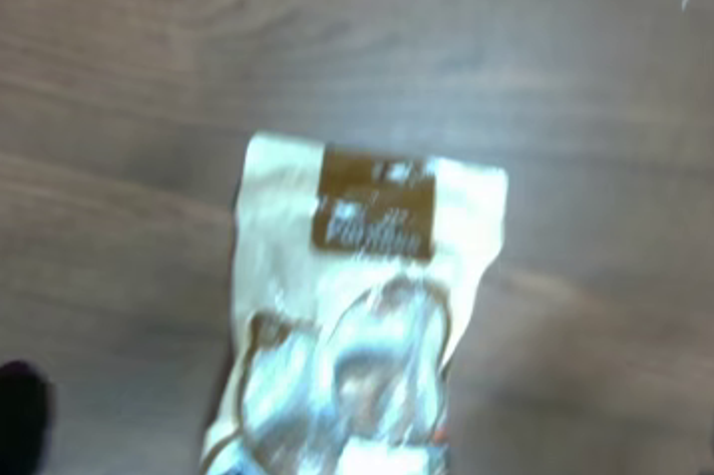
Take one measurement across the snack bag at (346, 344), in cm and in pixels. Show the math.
Physical size ≈ 12.8 cm
Edges: (233, 328), (449, 359)
Apparent size = sqrt((449 - 233)^2 + (359 - 328)^2) = 218 px
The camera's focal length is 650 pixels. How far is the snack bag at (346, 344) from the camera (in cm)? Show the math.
Depth = focal length * physical size / apparent size = 650 * 12.8 / 218 = 38.2 cm
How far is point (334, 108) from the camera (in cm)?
38.7
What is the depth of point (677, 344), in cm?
41.4
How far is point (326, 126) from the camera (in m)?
0.39
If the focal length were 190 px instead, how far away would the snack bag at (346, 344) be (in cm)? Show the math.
Depth = focal length * physical size / apparent size = 190 * 12.8 / 218 = 11.2 cm
